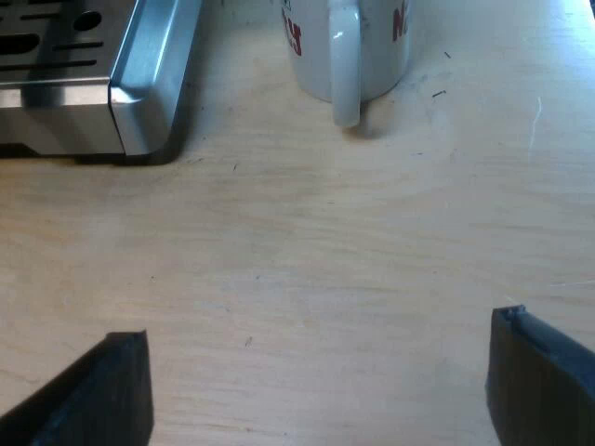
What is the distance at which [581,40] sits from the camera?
38.0 cm

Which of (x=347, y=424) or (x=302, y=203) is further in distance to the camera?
(x=302, y=203)

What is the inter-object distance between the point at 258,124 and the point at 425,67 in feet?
0.389

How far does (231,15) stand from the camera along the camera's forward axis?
435mm

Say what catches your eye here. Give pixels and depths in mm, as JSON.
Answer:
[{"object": "white mug", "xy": [343, 46], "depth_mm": 301}, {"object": "drip tray", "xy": [138, 84], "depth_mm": 330}]

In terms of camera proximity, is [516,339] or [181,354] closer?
[516,339]

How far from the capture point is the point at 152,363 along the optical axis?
295mm

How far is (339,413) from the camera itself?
0.891ft

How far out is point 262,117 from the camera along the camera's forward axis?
0.378m

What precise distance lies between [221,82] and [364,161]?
0.124 meters

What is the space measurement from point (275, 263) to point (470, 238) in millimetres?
109

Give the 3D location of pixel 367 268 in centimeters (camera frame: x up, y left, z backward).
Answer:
(-2.0, -3.4, -31.0)

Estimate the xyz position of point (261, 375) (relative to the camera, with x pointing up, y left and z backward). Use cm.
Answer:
(-7.2, 2.2, -28.6)

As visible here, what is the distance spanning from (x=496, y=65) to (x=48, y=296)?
1.027 ft

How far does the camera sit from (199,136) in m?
0.376

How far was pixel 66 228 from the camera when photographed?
0.349 m

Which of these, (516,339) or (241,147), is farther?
(241,147)

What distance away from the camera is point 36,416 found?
7.3cm
